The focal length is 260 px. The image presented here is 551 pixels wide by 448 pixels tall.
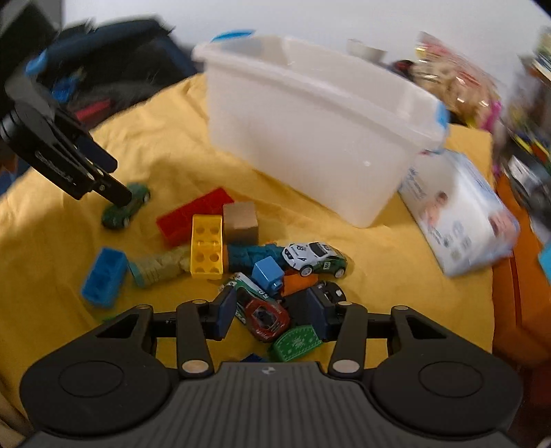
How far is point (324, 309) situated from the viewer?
0.319 ft

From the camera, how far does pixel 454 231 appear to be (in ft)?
0.784

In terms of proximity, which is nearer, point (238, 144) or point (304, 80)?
point (304, 80)

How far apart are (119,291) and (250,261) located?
0.382 ft

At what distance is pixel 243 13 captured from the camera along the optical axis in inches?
25.21

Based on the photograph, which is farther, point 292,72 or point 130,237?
point 130,237

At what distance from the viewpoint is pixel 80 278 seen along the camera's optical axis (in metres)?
0.176

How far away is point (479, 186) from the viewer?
0.227 metres

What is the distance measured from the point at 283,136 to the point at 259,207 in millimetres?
79

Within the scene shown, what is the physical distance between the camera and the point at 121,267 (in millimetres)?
184

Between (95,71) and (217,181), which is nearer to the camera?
(217,181)

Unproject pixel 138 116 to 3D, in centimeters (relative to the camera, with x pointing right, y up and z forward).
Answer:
(-21.9, 18.6, 33.8)

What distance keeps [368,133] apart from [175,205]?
0.646 ft

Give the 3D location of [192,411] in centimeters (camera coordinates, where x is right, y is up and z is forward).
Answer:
(-1.7, -3.6, 4.1)

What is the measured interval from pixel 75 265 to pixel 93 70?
922 mm

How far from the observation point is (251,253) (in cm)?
21.5

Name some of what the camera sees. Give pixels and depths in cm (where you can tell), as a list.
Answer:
- large white plastic bin (317, 124): 21.7 cm
- yellow brick (207, 246): 19.5 cm
- blue brick (103, 277): 17.3 cm
- black toy car (329, 291)
- tan cube (240, 222): 21.7 cm
- dark bag (114, 76): 70.6 cm

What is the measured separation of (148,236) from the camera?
22.2 cm
